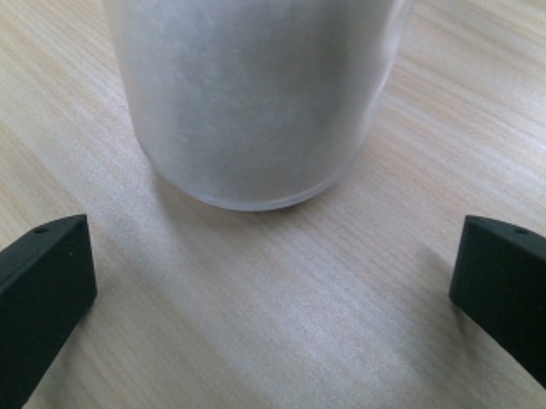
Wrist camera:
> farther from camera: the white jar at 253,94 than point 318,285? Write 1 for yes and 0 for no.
0
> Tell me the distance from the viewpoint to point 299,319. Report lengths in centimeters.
Around 13 centimeters.
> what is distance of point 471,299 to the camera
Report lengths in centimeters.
Roughly 10 centimeters from the viewpoint.
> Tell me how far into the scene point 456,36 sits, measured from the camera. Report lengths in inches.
8 inches or so.
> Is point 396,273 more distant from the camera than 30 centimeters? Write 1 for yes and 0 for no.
0
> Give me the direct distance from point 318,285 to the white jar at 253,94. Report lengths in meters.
Approximately 0.07 meters.
